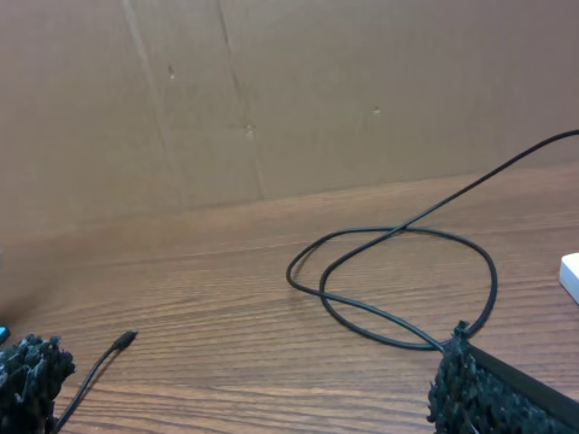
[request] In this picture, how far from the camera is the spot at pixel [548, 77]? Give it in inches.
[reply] 20.9 inches
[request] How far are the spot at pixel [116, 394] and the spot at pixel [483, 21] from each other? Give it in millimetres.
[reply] 589 millimetres
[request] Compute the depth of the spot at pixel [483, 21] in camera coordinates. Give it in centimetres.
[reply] 50.9 centimetres
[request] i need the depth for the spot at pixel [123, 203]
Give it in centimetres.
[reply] 70.3 centimetres
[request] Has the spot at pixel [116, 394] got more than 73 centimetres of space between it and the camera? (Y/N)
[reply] N
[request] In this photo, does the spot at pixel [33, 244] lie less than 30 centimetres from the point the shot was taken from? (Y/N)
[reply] N
